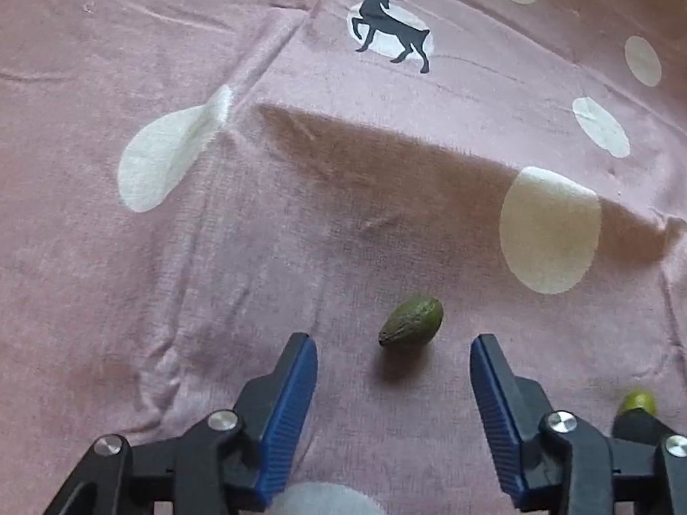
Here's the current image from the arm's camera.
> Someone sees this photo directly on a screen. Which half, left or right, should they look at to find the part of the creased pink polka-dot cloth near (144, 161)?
left
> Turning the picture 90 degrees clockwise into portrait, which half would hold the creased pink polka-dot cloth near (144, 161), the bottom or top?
top
